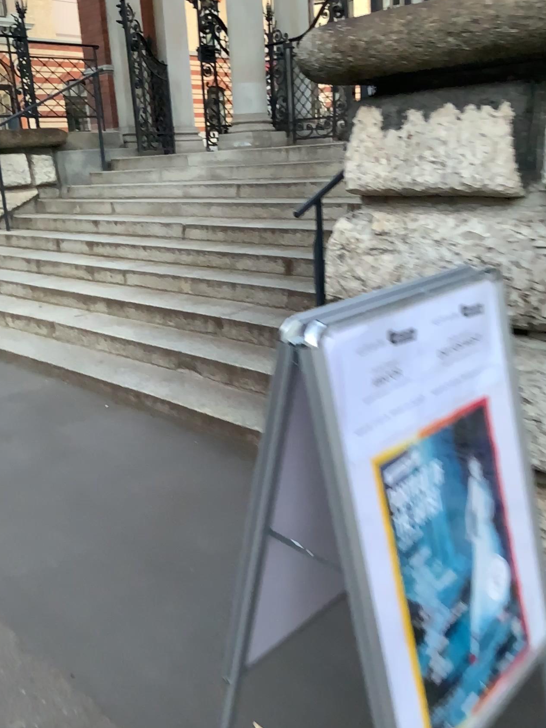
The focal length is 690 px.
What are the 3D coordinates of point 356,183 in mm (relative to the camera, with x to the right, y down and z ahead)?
(302, -654, 2491)

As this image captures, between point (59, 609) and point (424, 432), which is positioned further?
point (59, 609)

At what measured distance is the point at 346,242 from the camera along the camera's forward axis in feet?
8.47

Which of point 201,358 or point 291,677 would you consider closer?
point 291,677

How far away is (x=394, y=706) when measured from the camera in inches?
47.7

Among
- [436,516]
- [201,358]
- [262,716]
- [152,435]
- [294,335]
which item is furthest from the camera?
[201,358]

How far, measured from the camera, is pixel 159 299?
15.4ft

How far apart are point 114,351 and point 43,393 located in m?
0.58

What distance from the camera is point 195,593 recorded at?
90.4 inches

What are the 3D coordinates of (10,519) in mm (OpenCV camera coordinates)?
(-1055, 626, 2765)

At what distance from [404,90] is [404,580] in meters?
1.75

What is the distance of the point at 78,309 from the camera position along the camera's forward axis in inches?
194

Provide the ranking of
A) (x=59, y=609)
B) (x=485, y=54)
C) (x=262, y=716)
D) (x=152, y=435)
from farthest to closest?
(x=152, y=435)
(x=59, y=609)
(x=485, y=54)
(x=262, y=716)

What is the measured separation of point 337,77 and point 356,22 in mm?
184

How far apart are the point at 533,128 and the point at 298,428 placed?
141 centimetres

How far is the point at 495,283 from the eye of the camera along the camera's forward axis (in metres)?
1.39

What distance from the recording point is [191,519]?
273cm

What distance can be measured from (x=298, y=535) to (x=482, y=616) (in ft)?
1.57

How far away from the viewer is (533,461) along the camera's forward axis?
7.32 feet

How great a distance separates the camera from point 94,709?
182 cm

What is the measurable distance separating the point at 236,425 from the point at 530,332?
162 cm

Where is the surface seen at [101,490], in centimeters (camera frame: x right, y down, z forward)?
(-74, 55, 297)

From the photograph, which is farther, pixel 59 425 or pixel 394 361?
pixel 59 425
